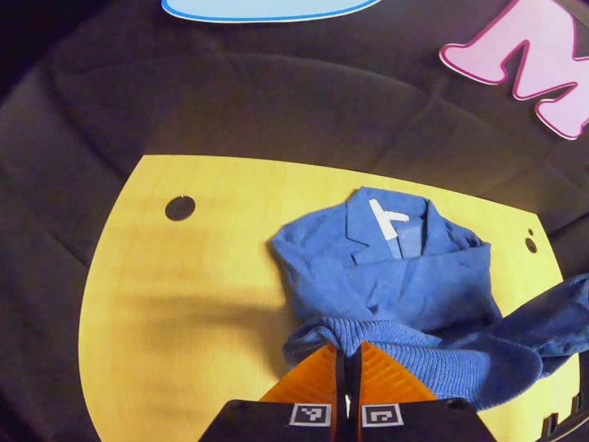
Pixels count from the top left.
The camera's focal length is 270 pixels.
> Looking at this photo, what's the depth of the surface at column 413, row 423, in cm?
4.9
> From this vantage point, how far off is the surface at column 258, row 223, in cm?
46.2
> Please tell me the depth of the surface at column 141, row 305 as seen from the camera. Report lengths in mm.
354
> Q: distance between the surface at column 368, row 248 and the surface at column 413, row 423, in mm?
398
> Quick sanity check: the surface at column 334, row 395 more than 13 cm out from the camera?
No.
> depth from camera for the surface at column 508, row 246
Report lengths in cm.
47.4
